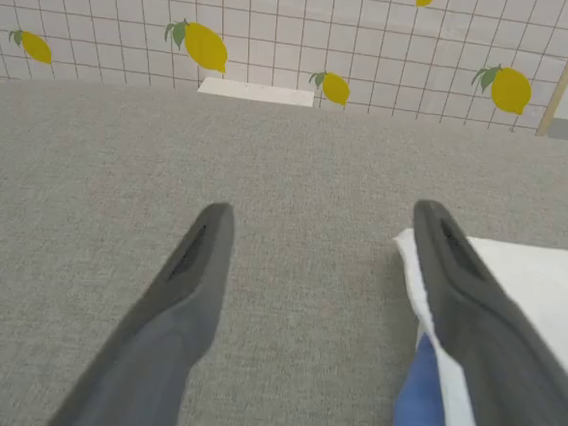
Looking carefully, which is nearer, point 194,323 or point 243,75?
point 194,323

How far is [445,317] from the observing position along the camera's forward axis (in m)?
0.093

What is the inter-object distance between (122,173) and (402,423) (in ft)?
0.756

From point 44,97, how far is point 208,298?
15.36 inches

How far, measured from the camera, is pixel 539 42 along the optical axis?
2.665 feet

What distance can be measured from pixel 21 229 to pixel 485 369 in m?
0.267

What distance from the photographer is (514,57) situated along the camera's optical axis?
2.742 feet

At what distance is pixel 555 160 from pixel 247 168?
25.3 centimetres

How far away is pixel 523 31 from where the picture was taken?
805mm

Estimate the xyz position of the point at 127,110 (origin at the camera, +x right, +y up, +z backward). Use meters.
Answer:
(-0.130, 0.086, -0.391)

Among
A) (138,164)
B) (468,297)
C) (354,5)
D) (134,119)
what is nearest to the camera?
(468,297)

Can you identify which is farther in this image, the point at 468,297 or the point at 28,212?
the point at 28,212

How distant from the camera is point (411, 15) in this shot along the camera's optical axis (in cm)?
81.2

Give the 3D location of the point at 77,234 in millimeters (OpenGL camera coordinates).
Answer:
(-117, -11, -271)

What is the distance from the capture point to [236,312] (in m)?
0.233

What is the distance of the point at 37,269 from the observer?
0.249 m

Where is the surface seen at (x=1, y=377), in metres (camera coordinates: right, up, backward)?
(-0.119, -0.069, -0.203)

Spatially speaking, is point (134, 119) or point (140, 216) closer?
point (140, 216)

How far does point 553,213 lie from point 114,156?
1.002ft

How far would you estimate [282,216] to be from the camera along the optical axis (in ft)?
0.949

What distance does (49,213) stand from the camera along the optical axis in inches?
11.21

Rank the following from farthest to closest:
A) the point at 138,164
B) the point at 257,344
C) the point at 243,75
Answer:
the point at 243,75, the point at 138,164, the point at 257,344

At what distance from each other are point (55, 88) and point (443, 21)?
2.187ft
